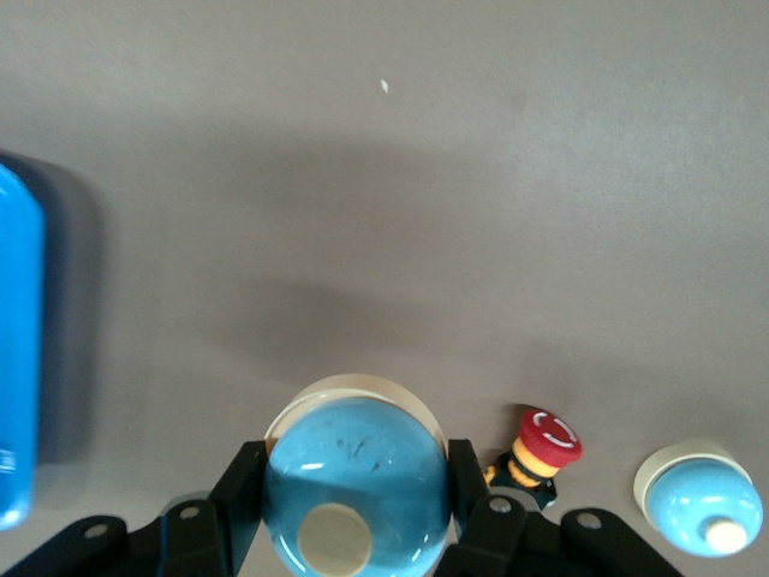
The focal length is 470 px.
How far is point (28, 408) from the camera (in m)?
0.294
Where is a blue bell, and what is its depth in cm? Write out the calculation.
Location: (351, 481)
Edge pixels: (264, 475), (448, 475)
Apparent size = 448 - 264 = 184 px
Physical size ≈ 5.3 cm
Depth = focal length * physical size / apparent size = 470 * 5.3 / 184 = 13.5 cm
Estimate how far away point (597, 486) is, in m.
0.297
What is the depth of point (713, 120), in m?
0.232
